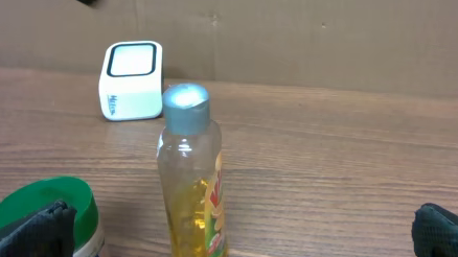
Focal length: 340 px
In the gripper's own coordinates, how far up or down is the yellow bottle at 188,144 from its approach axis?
Down 5.2 cm.
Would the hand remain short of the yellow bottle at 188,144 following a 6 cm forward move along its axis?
Yes.
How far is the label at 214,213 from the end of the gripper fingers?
16.4 cm.
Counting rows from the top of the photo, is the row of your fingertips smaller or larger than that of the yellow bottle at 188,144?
Larger.
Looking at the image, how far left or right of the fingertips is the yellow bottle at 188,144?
Left 4.3 cm.
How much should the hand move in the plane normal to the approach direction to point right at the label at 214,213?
Left 2.8 cm and down 11.0 cm.
